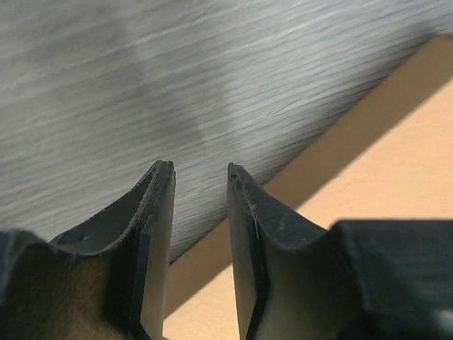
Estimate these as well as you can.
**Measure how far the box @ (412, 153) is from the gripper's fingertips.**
The straight-line distance between the gripper tips and the box @ (412, 153) is 9.2 centimetres.

